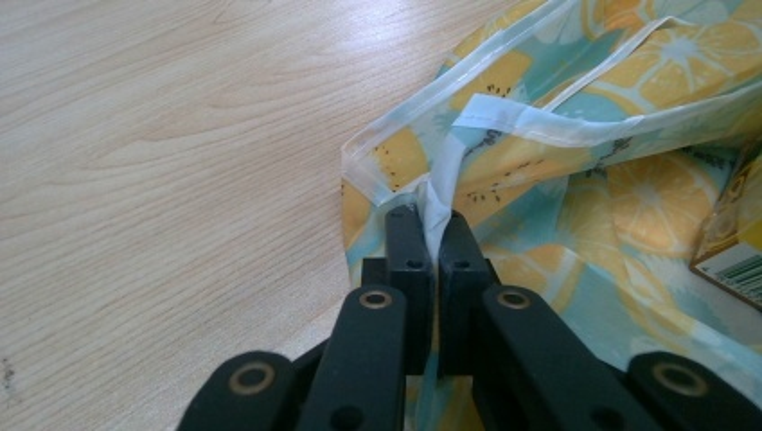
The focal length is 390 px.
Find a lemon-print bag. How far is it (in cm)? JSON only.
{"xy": [615, 173], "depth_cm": 14.5}
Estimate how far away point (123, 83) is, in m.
0.173
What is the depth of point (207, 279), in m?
0.129
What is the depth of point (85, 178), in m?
0.149
